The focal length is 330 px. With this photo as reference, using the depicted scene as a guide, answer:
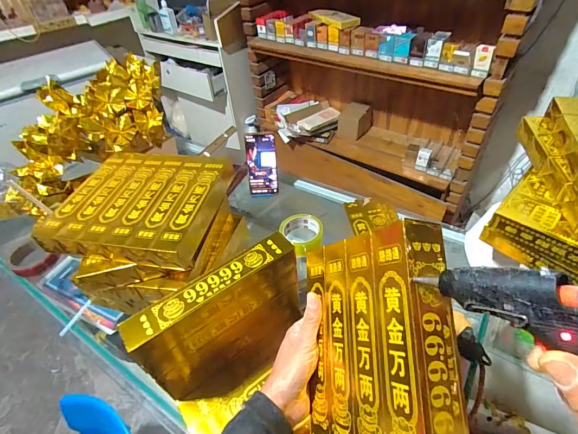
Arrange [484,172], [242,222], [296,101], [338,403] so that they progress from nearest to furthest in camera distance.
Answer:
[338,403] → [242,222] → [484,172] → [296,101]

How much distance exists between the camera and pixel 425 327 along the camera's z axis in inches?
9.76

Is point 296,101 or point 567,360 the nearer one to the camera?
point 567,360

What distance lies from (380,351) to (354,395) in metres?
0.06

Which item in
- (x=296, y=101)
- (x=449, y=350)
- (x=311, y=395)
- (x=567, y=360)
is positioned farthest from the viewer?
(x=296, y=101)

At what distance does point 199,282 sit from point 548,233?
0.47m

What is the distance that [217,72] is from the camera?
1.74m

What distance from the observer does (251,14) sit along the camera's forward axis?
4.792ft

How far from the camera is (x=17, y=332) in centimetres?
153.0

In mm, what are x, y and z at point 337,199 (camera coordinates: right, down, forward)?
(118, -43, 807)

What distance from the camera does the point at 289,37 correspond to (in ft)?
4.83

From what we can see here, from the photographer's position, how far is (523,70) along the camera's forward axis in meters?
1.27

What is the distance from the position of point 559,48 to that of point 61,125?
61.92 inches

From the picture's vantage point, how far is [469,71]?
44.98 inches

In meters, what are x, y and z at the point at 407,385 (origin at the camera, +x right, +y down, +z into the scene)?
(0.087, 0.124, 0.245)

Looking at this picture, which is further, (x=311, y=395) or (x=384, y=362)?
(x=311, y=395)

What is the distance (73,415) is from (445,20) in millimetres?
1870

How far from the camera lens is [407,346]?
9.76 inches

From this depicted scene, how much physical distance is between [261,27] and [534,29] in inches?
41.65

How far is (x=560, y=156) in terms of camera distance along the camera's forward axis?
1.624ft

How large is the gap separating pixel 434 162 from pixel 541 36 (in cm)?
56.2

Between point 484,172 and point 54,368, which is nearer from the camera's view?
point 54,368

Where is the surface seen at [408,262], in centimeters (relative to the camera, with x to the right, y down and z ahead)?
(9.3, 3.5, 25.9)
